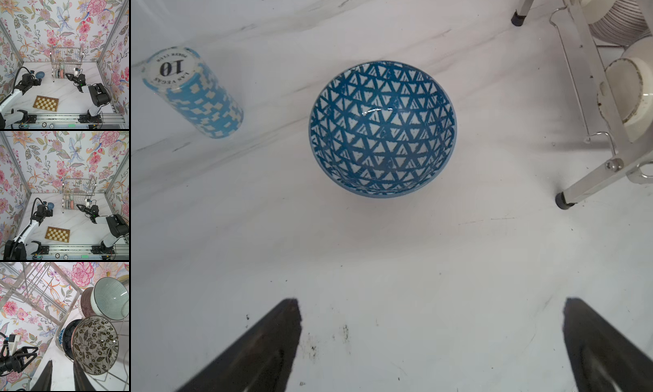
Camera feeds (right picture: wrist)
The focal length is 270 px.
1. Determine how far the end effector tips are from the blue lattice bowl at <382, 129>.
(A) 53 cm
(B) 32 cm
(C) 20 cm
C
